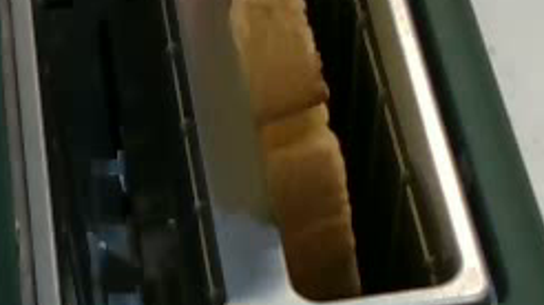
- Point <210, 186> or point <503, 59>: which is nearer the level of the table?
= point <503, 59>
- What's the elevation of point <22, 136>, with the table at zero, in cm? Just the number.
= 16.1
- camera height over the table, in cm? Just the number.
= 40.0
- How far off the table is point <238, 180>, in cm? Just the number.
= 16.2
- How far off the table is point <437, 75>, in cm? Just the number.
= 15.9
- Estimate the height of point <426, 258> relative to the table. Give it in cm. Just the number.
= 14.5
